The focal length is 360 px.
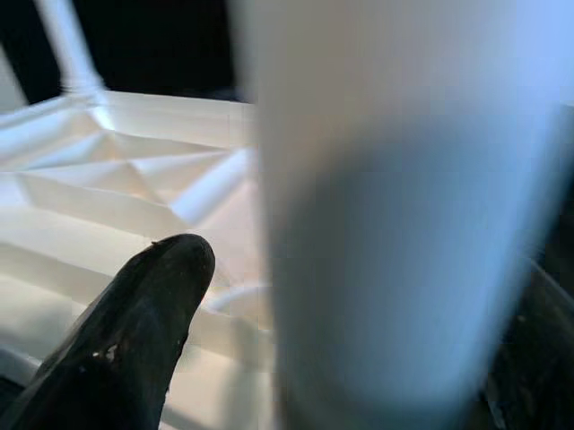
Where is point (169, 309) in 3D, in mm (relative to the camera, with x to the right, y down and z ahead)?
(-24, 20, 73)

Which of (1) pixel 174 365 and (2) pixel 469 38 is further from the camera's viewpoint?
(1) pixel 174 365

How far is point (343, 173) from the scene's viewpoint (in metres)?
0.05

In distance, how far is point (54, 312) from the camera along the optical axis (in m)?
0.20

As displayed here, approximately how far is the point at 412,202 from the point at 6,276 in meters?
0.26

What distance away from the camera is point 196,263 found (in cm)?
9.0

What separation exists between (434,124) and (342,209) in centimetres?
1.7

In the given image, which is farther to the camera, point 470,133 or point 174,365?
point 174,365

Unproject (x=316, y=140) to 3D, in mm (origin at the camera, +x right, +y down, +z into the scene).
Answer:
(4, -11, 56)

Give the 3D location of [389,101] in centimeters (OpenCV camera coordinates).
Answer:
(1.3, -1.4, 4.6)

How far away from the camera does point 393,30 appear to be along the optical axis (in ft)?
0.14

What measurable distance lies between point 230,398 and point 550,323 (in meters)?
0.12

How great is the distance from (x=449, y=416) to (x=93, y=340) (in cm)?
6.2

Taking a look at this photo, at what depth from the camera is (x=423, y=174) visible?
0.05 metres

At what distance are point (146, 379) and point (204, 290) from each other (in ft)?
0.10

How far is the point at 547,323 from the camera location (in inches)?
2.23

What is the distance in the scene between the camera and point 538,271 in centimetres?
6.1

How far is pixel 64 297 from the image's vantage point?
208mm

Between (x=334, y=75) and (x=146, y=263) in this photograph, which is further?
(x=146, y=263)

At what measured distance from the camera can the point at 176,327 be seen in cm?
7.4
